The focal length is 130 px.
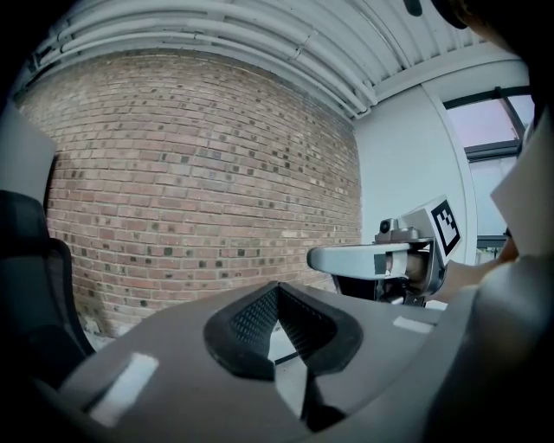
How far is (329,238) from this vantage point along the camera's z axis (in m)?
1.049

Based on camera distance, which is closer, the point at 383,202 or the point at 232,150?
the point at 232,150

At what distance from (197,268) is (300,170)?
2.983ft

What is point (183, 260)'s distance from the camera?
557 millimetres

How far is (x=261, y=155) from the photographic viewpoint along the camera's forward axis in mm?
773

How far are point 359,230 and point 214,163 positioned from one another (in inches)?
59.01

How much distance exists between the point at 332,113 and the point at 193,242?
71.60 inches

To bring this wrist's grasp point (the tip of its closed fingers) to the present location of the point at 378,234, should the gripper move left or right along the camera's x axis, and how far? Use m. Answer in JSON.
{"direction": "right", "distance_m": 0.142}

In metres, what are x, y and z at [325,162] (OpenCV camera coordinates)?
(0.434, -0.505, 1.053)

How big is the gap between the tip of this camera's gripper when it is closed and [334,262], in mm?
52

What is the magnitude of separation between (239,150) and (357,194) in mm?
1292

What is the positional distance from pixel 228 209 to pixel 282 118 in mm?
804

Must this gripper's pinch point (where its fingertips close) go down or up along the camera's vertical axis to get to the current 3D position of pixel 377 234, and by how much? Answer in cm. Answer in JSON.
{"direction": "up", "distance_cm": 3.1}

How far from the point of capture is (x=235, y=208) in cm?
69.4

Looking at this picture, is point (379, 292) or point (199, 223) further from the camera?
point (199, 223)

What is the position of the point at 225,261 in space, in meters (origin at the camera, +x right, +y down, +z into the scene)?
(-0.267, 0.225, 0.659)

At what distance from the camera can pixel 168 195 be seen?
1.738ft

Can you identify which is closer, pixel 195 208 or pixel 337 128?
pixel 195 208

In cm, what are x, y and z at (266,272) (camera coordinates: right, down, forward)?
(-5.7, 32.8, 77.0)

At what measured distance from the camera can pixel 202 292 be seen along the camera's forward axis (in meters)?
0.590

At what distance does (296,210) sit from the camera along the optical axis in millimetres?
889

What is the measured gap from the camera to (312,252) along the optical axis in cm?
13.3

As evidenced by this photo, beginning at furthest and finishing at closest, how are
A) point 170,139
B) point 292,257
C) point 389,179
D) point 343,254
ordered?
1. point 389,179
2. point 292,257
3. point 170,139
4. point 343,254

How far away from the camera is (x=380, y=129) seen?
1.121 m

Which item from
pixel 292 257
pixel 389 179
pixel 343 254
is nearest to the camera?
pixel 343 254

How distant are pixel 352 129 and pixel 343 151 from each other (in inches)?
23.63

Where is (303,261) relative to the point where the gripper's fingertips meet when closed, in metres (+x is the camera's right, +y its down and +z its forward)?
(0.194, 0.251, 0.801)
